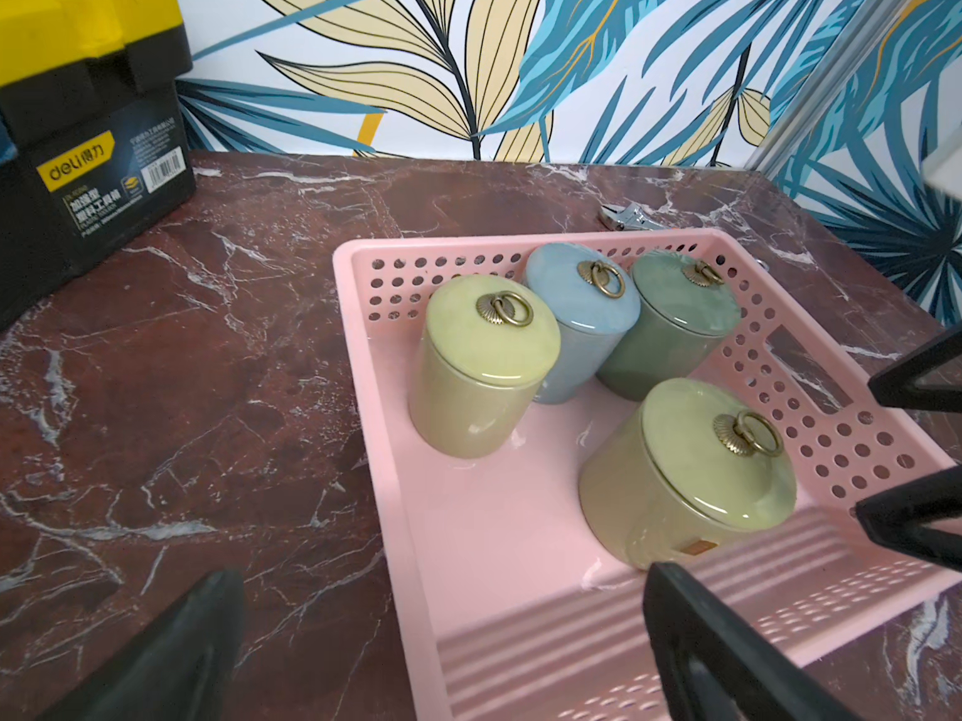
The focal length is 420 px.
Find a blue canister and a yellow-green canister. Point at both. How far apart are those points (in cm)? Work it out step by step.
Blue canister: at (571, 275), depth ≈ 27.2 cm
Yellow-green canister: at (689, 481), depth ≈ 20.1 cm
Offset in the image plane ≈ 10.8 cm
Depth offset = 27.2 - 20.1 = 7.1 cm
Straight-line distance = sqrt(offset in the image plane^2 + depth offset^2) = sqrt(10.8^2 + 7.1^2) = 12.9 cm
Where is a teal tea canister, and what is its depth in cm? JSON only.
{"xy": [689, 306], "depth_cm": 28.3}
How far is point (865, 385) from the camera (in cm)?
28.3
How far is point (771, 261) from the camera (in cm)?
52.8
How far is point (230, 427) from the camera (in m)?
0.266
